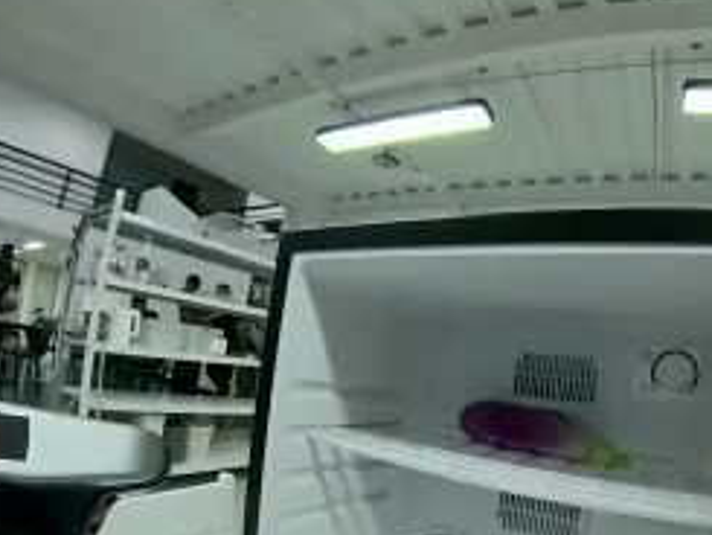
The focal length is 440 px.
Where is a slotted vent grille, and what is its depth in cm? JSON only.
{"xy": [544, 376], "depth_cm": 45.8}
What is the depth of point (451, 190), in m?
4.132
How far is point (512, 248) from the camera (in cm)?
27.8
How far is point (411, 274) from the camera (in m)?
0.362
